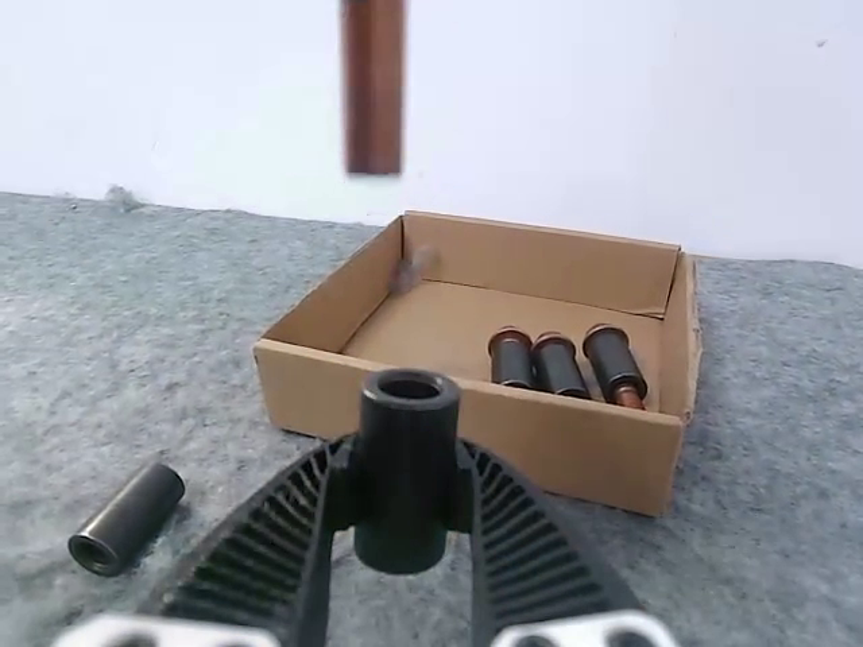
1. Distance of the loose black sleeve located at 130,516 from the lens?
I'd estimate 7.9in.
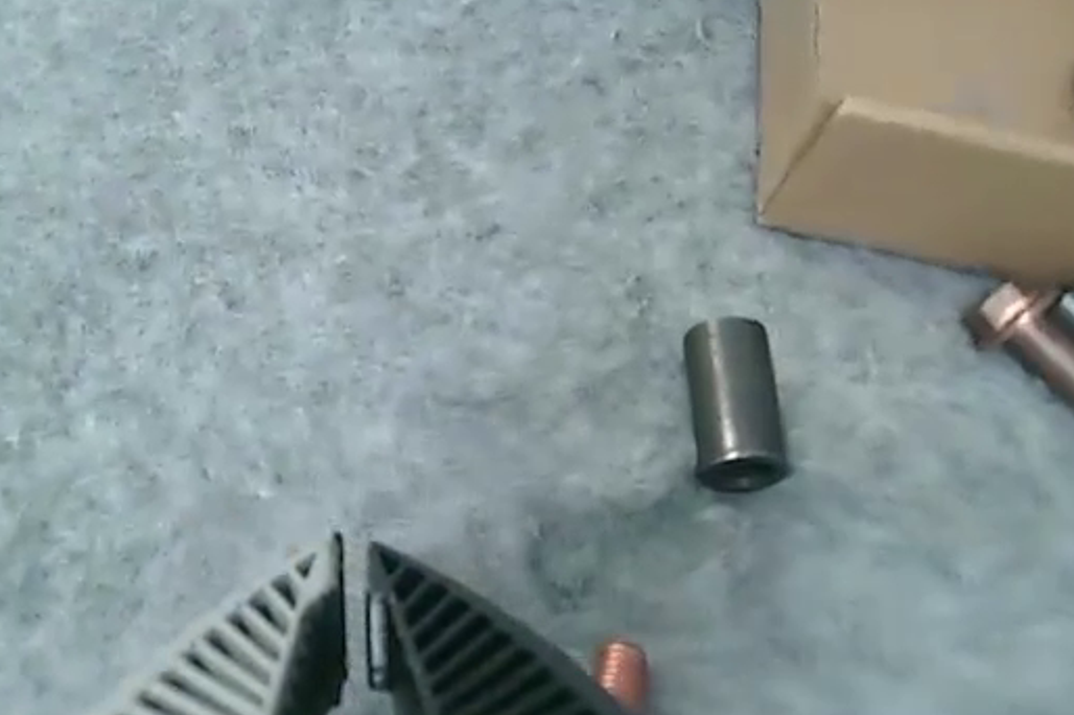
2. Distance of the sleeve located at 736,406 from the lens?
I'd estimate 6.9in.
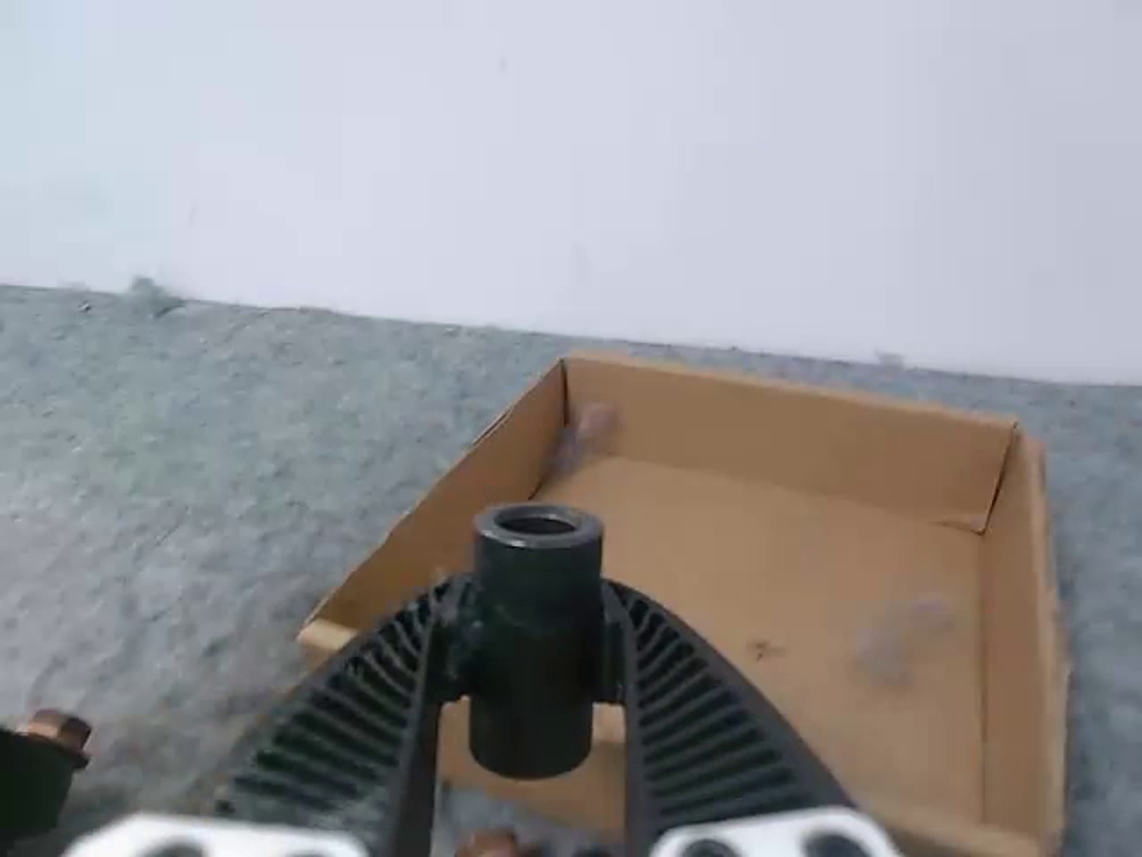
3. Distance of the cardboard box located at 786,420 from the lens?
I'd estimate 11.1in.
